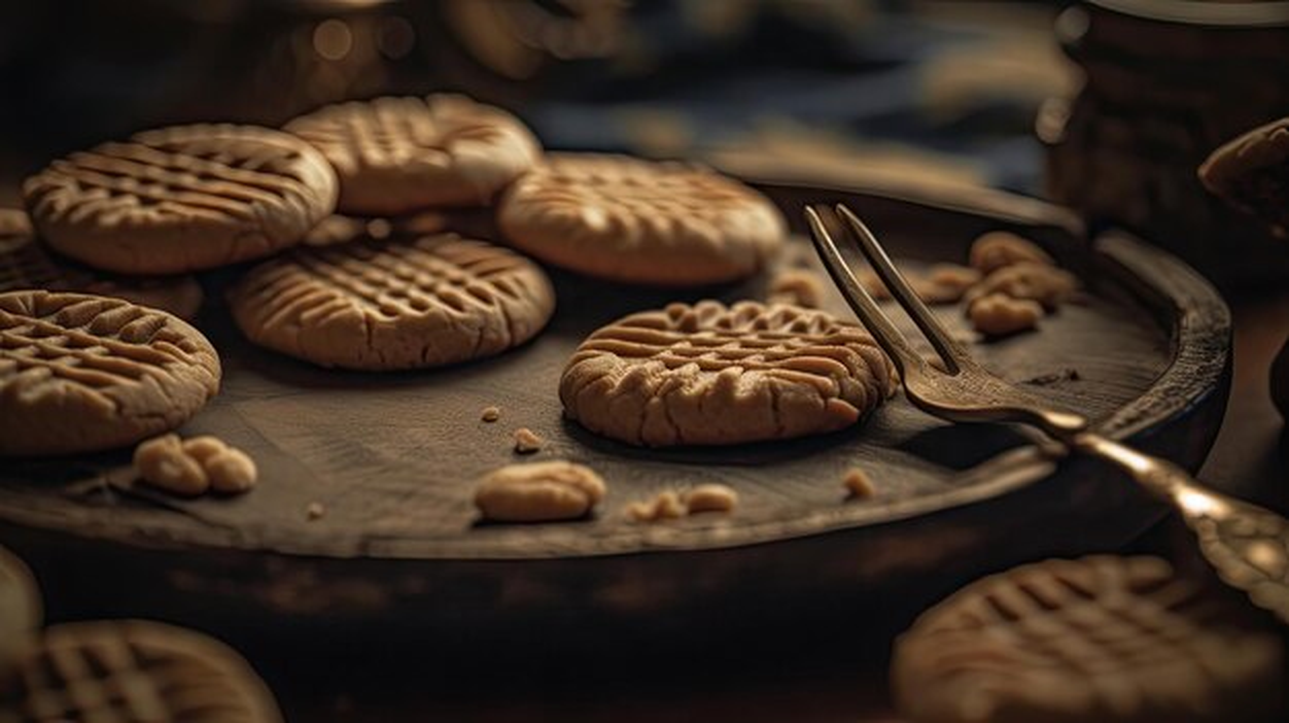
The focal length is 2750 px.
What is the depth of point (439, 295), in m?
0.494
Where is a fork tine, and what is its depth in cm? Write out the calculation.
Position in the image: (907, 295)
Endpoints: (837, 204), (960, 367)
Size in the image = sqrt((960 - 837)^2 + (367 - 204)^2) = 204 px
True size: about 3.6 cm
Depth = focal length * true size / size in the image = 2750 * 3.6 / 204 = 48.5 cm
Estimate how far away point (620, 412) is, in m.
0.451
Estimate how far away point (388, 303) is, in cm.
49.0
